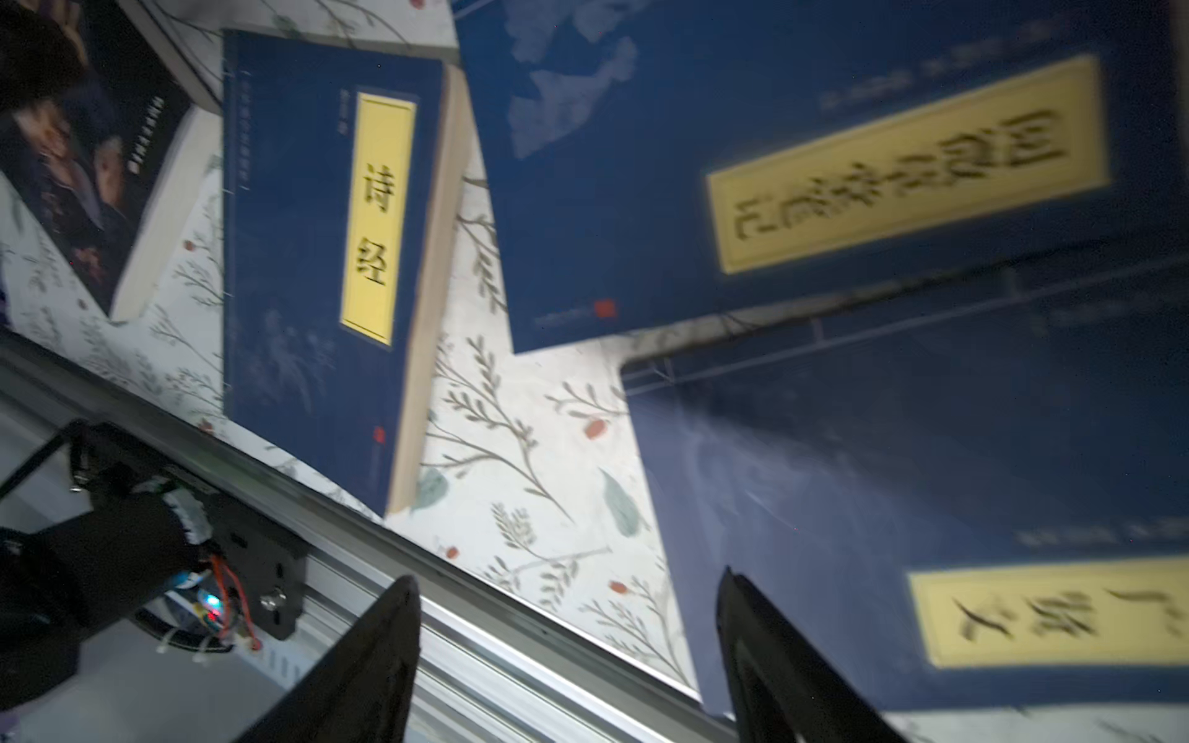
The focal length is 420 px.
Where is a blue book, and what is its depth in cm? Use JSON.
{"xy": [344, 125], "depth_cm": 17.3}
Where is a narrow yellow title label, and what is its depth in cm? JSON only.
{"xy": [386, 117], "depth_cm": 16.4}
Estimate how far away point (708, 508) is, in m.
0.156
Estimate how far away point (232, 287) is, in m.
0.215
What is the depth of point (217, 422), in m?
0.252
